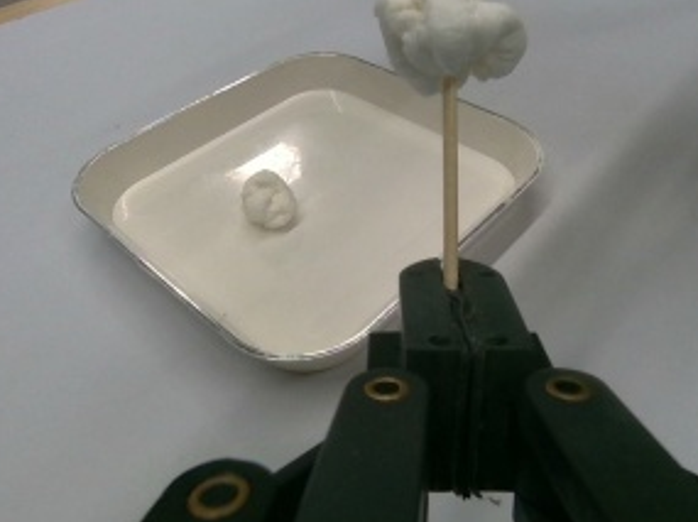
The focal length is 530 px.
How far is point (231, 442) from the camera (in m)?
0.156
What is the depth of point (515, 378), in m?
0.080
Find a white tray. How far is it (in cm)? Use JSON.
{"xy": [322, 118], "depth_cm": 26.6}
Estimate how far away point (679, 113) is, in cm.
26.5
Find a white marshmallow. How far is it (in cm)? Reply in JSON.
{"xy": [454, 35], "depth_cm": 11.2}
